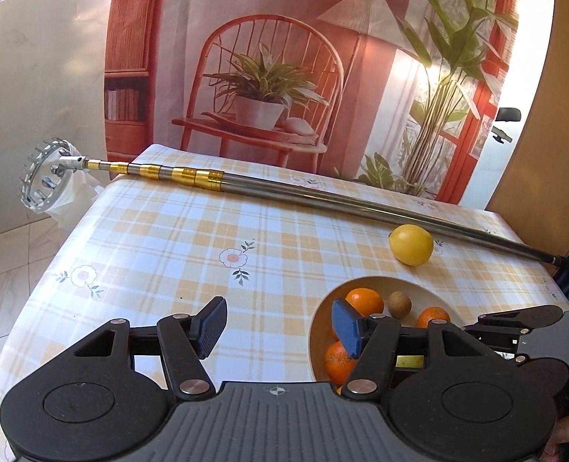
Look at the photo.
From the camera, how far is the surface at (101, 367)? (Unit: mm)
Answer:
approximately 58 mm
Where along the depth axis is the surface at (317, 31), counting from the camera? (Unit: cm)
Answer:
approximately 60.4 cm
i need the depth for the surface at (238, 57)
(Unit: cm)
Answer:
approximately 66.0 cm
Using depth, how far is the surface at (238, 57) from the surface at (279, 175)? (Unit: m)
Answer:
approximately 0.414 m
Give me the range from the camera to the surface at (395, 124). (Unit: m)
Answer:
approximately 0.741 m
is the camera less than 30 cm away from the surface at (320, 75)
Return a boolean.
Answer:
false
